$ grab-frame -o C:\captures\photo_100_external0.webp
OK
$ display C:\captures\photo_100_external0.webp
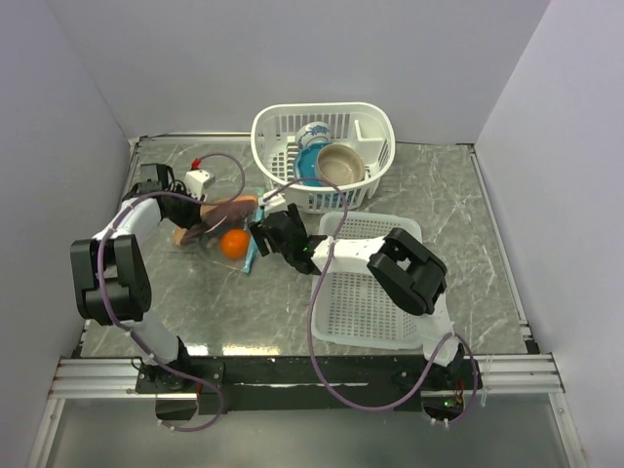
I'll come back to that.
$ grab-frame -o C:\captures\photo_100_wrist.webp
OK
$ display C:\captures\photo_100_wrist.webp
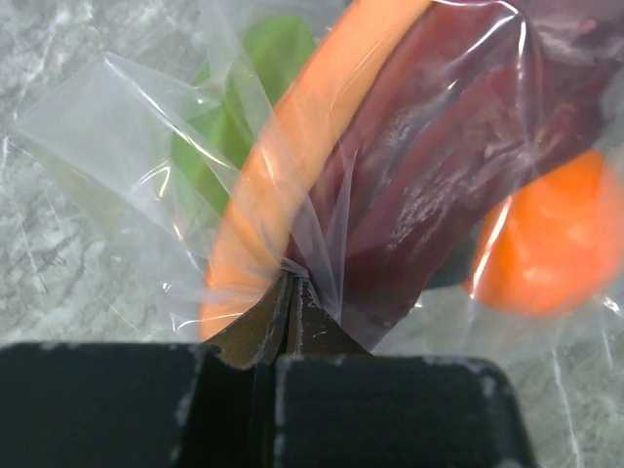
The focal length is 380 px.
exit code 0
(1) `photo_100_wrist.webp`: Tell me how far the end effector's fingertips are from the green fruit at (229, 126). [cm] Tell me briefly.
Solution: approx 9.2 cm
